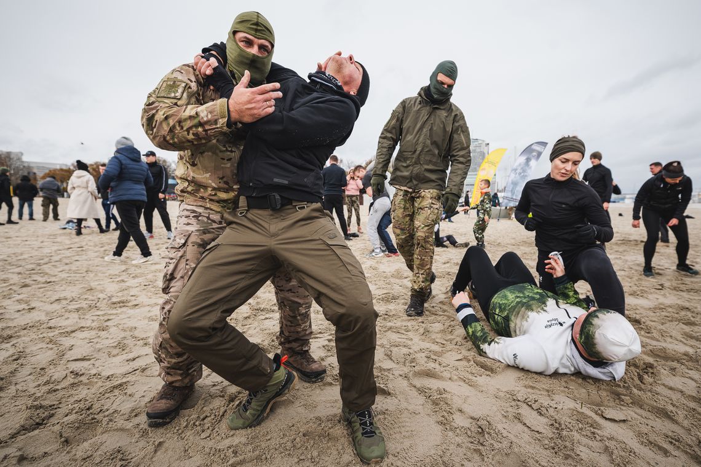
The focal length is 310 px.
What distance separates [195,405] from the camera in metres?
1.88

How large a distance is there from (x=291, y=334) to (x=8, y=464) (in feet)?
4.68

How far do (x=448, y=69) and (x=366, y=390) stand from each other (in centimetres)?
316

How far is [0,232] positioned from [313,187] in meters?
11.3

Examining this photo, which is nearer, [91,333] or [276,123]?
[276,123]

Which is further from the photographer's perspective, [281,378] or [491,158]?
[491,158]

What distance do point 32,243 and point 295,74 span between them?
8.80 metres

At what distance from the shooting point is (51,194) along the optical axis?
11.5 m

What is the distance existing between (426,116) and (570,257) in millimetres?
2017

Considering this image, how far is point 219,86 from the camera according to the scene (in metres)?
1.68

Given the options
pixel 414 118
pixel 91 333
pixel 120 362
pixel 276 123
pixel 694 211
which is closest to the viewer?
pixel 276 123

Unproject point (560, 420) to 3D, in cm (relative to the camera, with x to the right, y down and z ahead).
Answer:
(120, 107, 178)

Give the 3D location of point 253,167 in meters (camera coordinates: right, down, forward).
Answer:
(-0.51, -0.35, 1.65)

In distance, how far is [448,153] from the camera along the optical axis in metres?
3.53

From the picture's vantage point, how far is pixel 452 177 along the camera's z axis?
3.39 meters

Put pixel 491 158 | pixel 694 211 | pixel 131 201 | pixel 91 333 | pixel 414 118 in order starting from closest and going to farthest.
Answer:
pixel 91 333
pixel 414 118
pixel 131 201
pixel 491 158
pixel 694 211

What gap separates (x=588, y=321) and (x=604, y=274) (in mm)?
804

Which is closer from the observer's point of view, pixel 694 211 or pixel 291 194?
pixel 291 194

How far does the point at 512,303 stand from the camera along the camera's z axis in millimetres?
2502

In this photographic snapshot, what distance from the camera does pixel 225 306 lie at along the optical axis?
4.91ft

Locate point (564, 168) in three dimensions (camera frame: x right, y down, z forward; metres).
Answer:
(2.05, -0.63, 2.98)

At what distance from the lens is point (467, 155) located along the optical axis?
345cm

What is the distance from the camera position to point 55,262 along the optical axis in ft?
17.9
